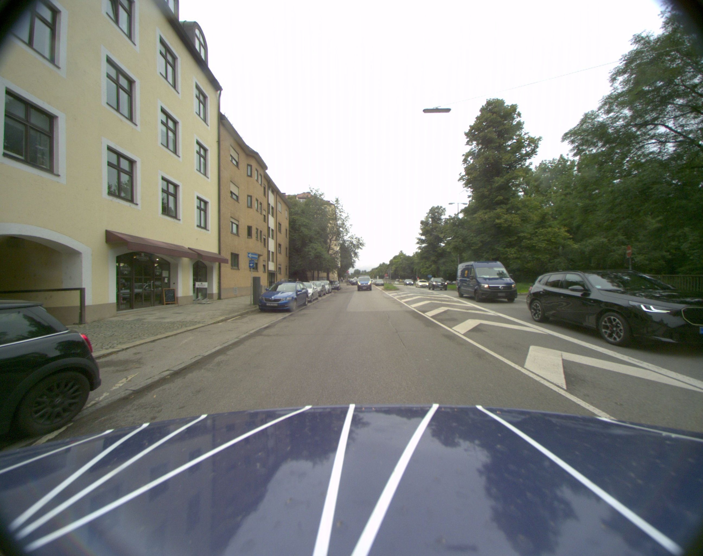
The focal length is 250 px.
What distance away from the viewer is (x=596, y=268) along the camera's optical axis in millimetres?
43229

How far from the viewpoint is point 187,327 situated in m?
8.69

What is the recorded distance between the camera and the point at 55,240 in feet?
24.8

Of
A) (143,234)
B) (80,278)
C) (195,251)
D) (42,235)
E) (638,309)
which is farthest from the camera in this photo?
(195,251)

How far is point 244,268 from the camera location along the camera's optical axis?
2126cm

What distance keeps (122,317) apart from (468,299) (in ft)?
61.4

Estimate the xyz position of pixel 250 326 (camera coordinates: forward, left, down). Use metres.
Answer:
(9.06, 3.75, 1.66)

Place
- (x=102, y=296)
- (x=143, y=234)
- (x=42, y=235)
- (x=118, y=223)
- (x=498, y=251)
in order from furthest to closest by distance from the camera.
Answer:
1. (x=498, y=251)
2. (x=143, y=234)
3. (x=118, y=223)
4. (x=102, y=296)
5. (x=42, y=235)

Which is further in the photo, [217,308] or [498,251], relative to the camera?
[498,251]

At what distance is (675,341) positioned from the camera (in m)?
4.71

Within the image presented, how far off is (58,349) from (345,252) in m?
42.0

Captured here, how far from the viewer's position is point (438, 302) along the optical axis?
15.6m

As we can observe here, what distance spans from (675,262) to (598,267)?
19.8 meters

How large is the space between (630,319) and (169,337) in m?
11.3

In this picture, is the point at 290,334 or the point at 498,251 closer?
the point at 290,334

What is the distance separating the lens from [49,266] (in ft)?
27.1

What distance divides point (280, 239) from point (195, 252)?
19.0m

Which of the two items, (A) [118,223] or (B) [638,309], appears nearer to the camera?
(B) [638,309]

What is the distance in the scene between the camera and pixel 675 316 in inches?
187

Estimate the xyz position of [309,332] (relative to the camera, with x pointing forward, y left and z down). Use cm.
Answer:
(801, 140, 167)

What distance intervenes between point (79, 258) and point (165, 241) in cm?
407

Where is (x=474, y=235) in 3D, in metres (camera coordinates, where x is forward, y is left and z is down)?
(26.82, -13.23, -4.87)

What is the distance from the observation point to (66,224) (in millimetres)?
7881
